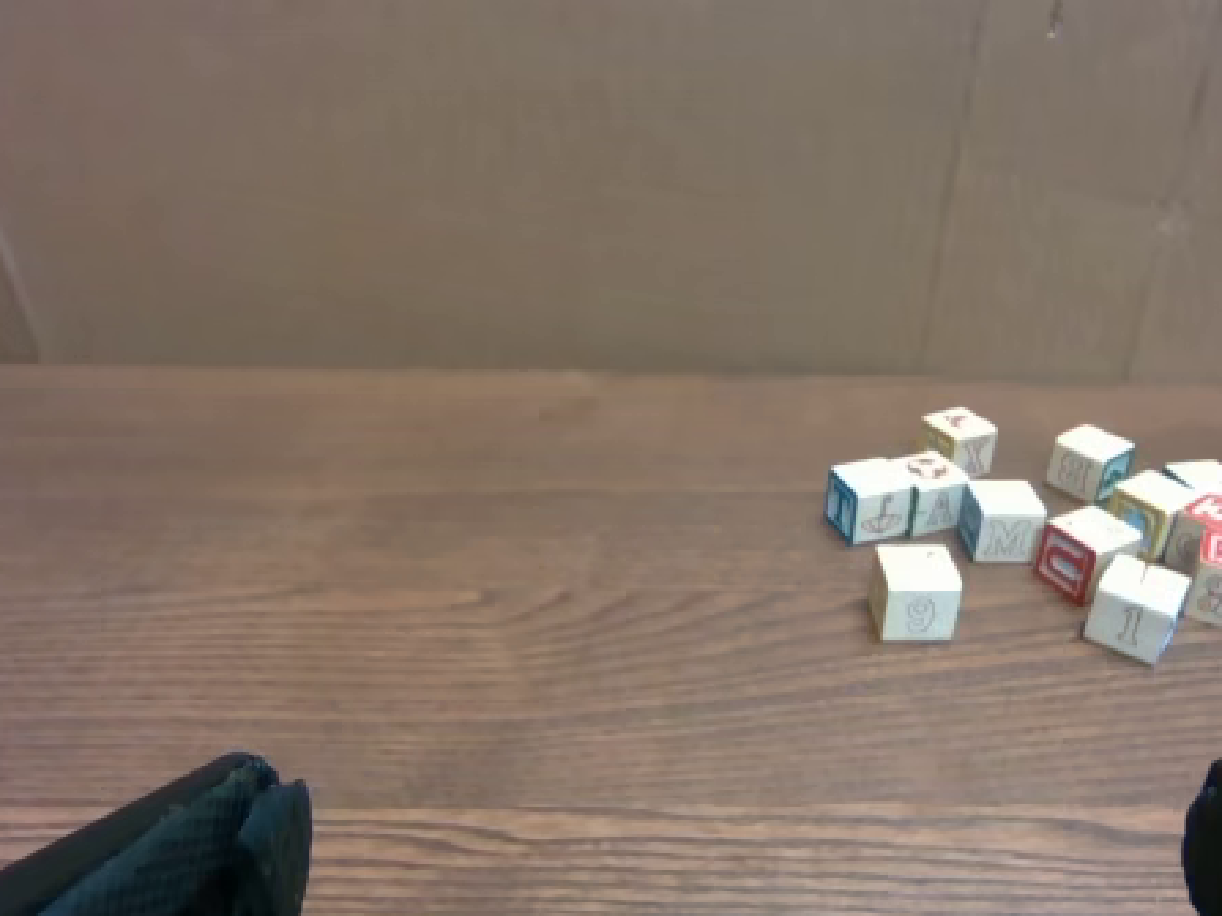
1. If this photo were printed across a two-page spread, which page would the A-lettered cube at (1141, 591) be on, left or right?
Right
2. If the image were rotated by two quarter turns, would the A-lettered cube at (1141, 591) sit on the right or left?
Left
